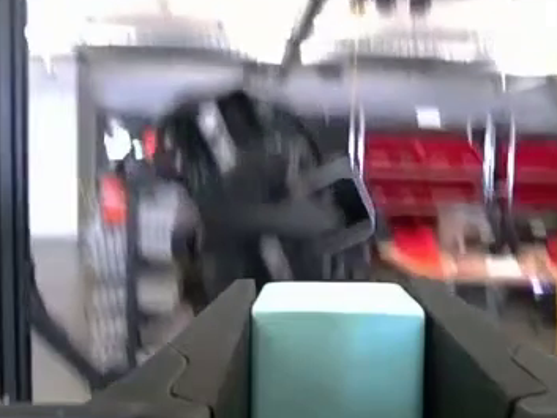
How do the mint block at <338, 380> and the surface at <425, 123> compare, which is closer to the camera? Should be the mint block at <338, 380>.
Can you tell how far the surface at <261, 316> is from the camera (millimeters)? It's 88 millimeters away.
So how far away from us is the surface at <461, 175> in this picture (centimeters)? It's about 429.3 centimeters away.
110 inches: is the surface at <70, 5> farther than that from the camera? yes
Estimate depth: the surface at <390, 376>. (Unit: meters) The depth is 0.087 meters.
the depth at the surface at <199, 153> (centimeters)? Around 27.5 centimeters.
